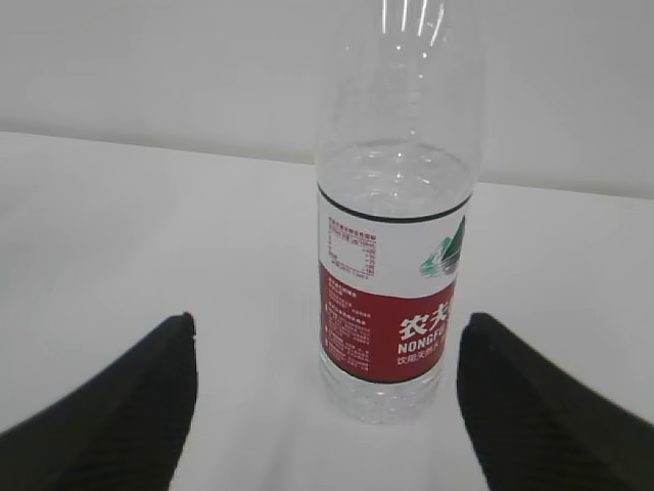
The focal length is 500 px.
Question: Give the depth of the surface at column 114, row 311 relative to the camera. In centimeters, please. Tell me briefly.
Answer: The surface at column 114, row 311 appears at a camera distance of 31.7 centimetres.

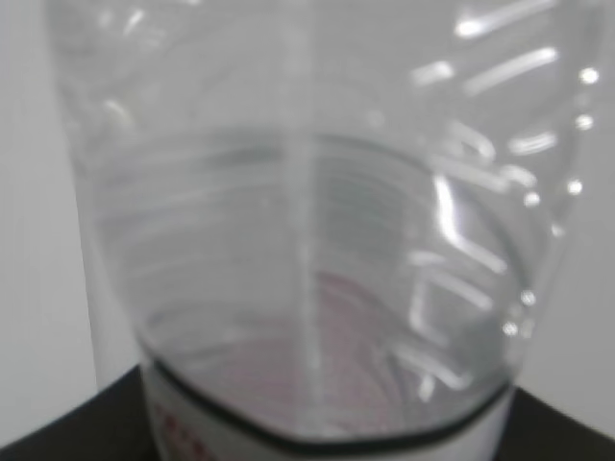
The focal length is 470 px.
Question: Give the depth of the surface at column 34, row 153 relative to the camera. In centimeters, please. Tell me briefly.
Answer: The surface at column 34, row 153 appears at a camera distance of 39.5 centimetres.

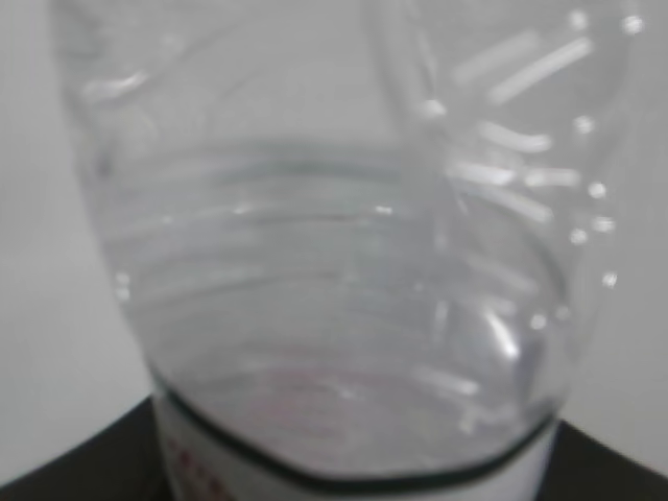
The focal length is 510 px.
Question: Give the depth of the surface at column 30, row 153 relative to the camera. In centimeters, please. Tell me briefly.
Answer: The surface at column 30, row 153 appears at a camera distance of 28.5 centimetres.

